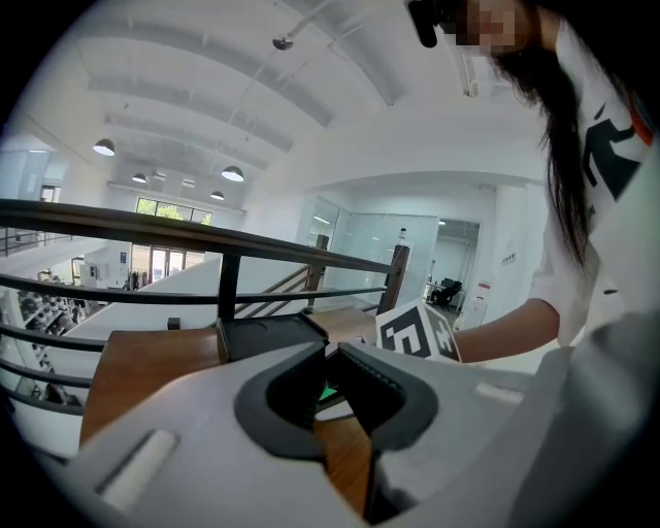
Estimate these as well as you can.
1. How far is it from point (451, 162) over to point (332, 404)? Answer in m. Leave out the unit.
2.12
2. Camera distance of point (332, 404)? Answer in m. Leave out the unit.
0.24
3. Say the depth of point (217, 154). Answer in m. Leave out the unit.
3.29
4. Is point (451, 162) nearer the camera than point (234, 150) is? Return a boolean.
True
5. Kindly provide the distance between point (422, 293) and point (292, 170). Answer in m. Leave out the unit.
4.07
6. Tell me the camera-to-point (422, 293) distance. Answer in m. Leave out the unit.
3.11
